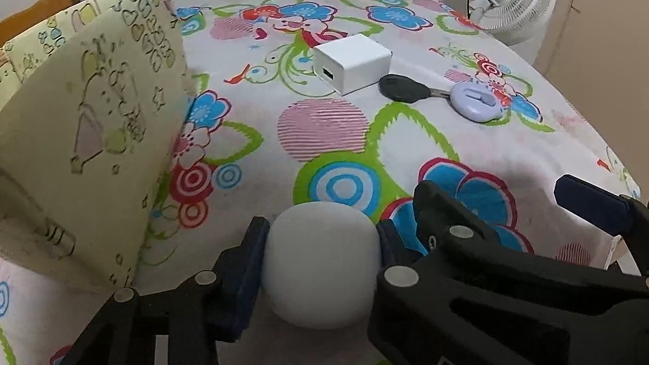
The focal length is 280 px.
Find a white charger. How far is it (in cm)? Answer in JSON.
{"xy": [353, 62], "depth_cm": 18.4}
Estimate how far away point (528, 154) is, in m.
0.159
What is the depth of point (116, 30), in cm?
9.1
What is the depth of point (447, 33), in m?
0.285
